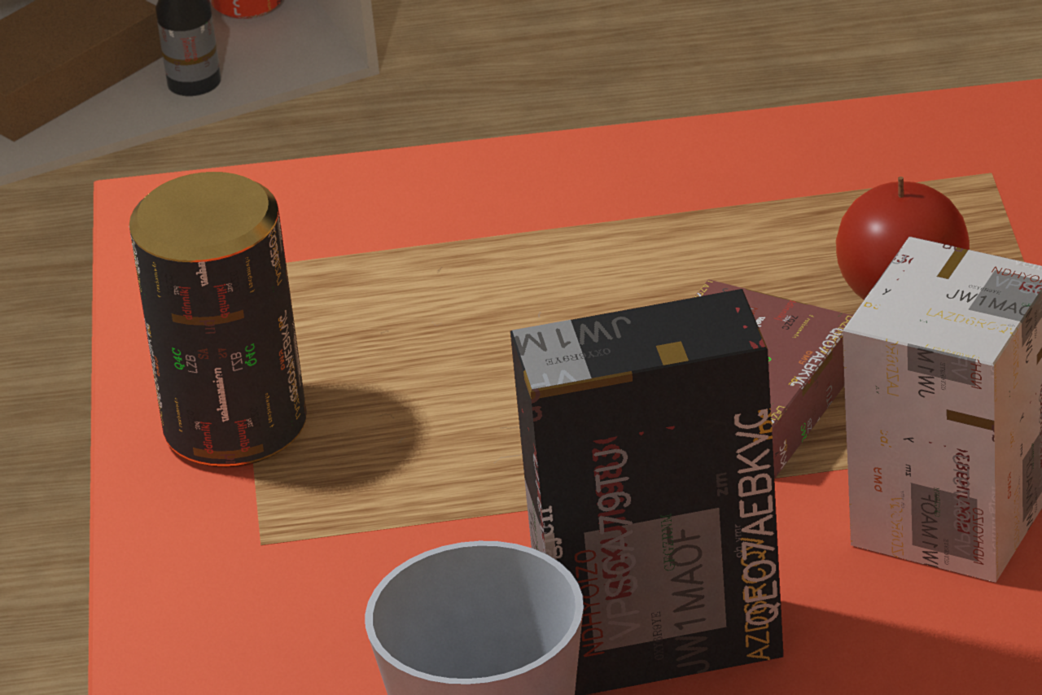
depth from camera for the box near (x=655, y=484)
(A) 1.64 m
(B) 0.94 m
A
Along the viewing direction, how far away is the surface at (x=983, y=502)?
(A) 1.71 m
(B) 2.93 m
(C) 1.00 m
A
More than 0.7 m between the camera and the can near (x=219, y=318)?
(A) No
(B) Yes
B
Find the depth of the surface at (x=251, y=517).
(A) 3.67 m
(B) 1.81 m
B
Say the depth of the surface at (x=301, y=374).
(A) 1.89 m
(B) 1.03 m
A
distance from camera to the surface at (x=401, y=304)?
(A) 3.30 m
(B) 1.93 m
B
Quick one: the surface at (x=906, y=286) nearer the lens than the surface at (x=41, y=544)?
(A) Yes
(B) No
A
